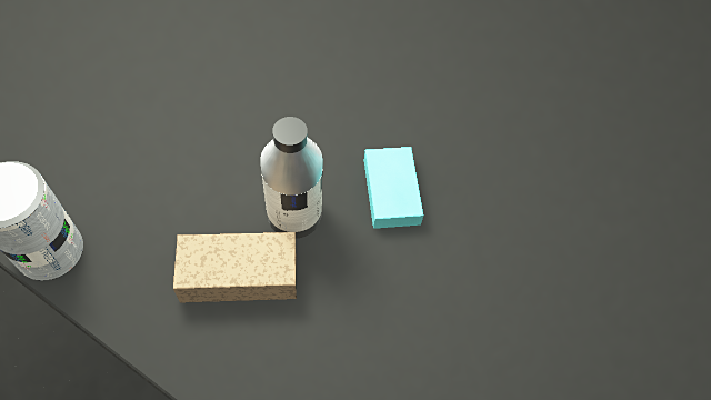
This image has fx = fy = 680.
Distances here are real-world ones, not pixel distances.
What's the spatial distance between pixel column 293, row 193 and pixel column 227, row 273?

10 centimetres

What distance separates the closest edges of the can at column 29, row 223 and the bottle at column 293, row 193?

19 centimetres

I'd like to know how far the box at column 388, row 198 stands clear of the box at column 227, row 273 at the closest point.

8 centimetres

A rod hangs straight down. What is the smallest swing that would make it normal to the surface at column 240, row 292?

90 deg

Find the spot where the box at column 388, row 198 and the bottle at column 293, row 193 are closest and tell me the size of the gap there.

5 centimetres

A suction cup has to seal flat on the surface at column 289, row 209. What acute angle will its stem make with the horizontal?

0 deg

